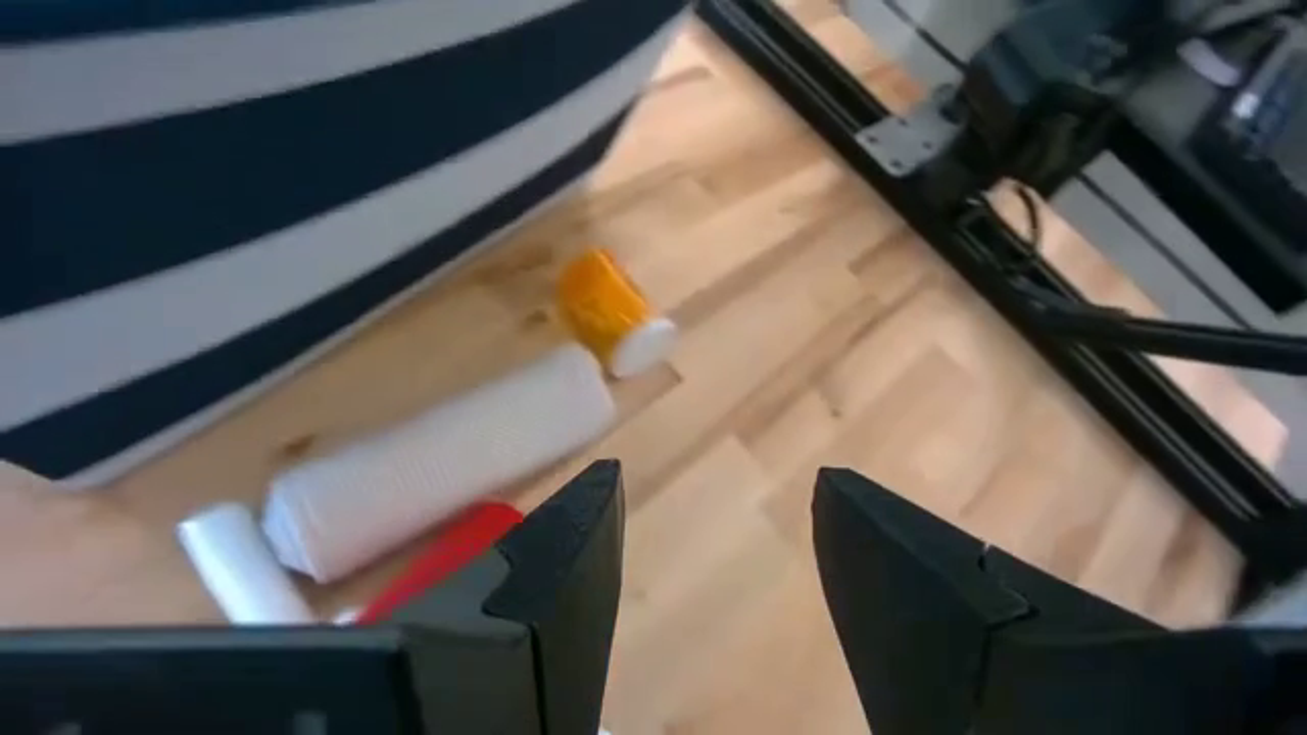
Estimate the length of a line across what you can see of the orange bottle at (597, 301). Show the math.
Real size ≈ 8.3 cm
Endpoints: (564, 263), (653, 365)
Size in pixels = √((653 - 564)² + (365 - 263)²) = 135 px
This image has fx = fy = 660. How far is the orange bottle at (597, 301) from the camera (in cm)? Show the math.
Distance from the camera = focal length · real size / size in pixels = 660 · 8.3 / 135 = 40.6 cm
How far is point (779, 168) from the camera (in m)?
0.55
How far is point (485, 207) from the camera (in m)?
0.35
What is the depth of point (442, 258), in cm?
37.2
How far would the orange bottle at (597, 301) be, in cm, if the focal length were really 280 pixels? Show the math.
Distance from the camera = focal length · real size / size in pixels = 280 · 8.3 / 135 = 17.2 cm
